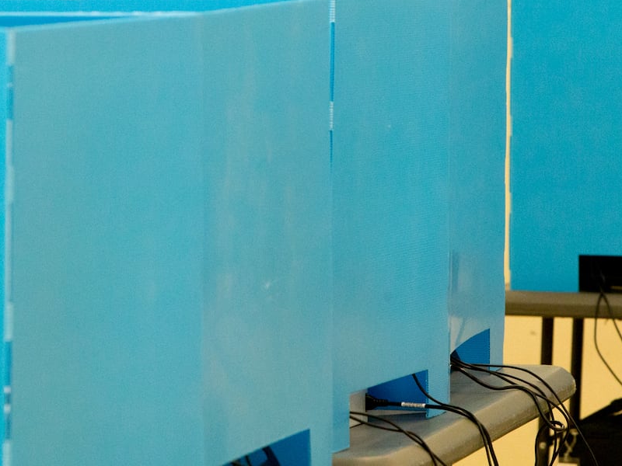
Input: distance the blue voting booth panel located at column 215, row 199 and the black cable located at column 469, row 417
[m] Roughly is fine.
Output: About 0.8 m
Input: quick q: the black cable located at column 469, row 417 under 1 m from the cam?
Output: No
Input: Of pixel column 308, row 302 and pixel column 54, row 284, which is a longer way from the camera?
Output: Pixel column 308, row 302
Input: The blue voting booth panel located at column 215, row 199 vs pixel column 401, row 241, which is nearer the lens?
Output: The blue voting booth panel located at column 215, row 199
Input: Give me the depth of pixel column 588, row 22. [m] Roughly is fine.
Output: About 4.6 m
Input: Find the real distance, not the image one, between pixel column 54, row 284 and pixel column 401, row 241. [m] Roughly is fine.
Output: About 0.9 m
